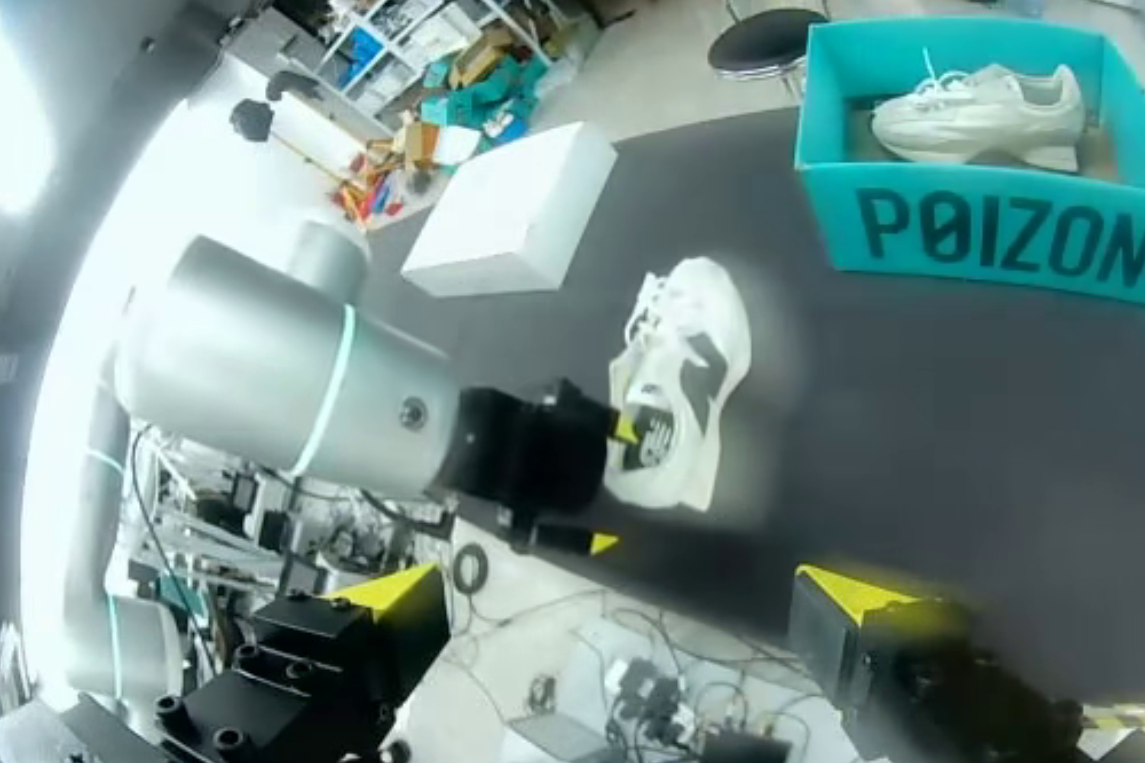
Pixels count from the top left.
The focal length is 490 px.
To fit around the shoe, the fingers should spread 0.127 m.
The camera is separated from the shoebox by 0.302 m.
